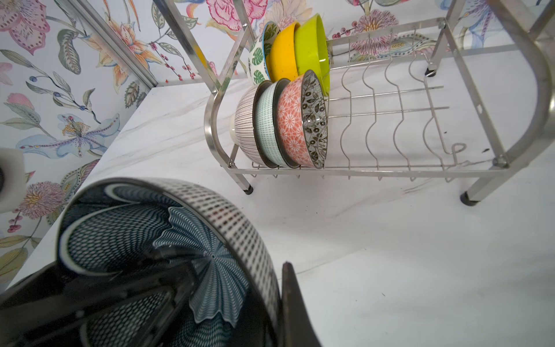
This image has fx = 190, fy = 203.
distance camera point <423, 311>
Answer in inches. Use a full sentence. In this image, the depth of point <423, 311> is roughly 8 in.
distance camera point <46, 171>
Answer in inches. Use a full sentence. In this image, the depth of point <46, 171> is roughly 20 in.
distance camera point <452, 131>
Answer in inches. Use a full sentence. In this image, the depth of point <452, 131> is roughly 11 in.
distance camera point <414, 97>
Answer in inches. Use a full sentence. In this image, the depth of point <414, 97> is roughly 13 in.
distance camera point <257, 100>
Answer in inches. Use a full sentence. In this image, the depth of point <257, 100> is roughly 9 in.
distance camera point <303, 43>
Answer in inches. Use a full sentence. In this image, the depth of point <303, 43> is roughly 11 in.
